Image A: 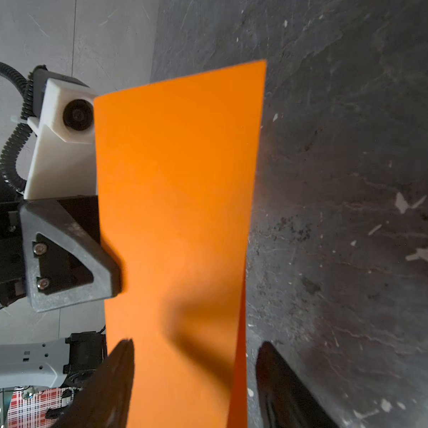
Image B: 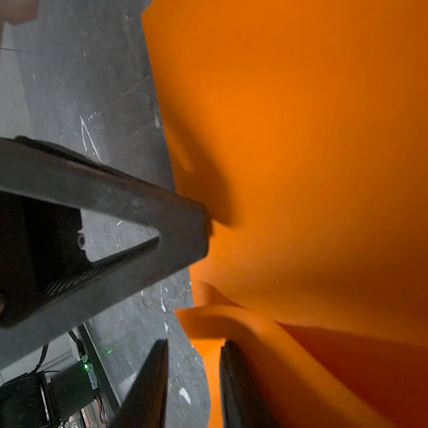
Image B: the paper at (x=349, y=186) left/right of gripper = right
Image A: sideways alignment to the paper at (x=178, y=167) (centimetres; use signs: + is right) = -0.4
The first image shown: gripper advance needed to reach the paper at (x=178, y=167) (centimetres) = 1.3
